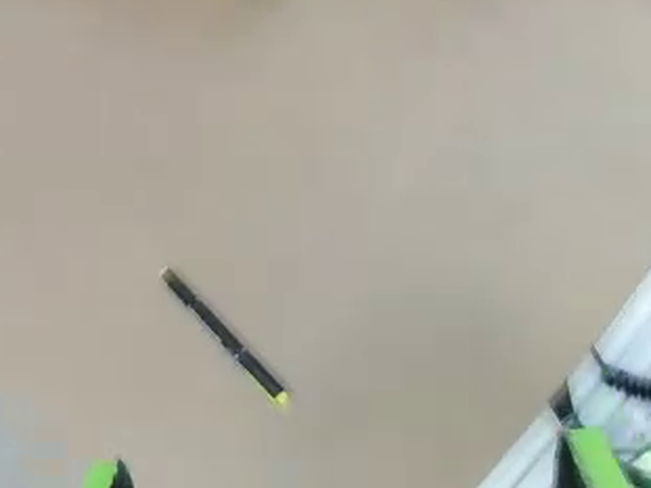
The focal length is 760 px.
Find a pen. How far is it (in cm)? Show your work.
Location: (229, 336)
Edge pixels: (163, 272), (288, 402)
Size in the image = √((288 - 163)² + (402 - 272)²) = 180 px
True size ≈ 13.5 cm
Depth = focal length × true size / size in the image = 760 × 13.5 / 180 = 57.0 cm
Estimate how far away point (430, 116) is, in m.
0.528
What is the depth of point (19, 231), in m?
0.595
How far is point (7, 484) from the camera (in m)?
1.620
